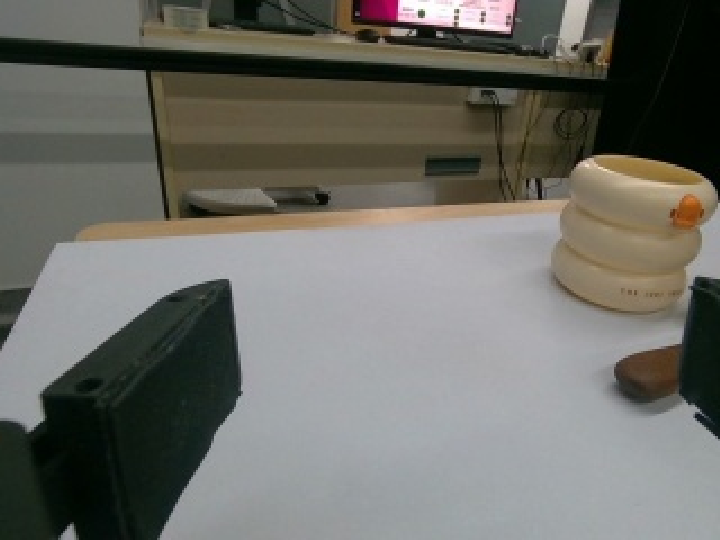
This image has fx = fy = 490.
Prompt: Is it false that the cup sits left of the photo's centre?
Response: Yes.

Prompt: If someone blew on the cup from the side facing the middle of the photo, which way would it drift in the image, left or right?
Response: Right.

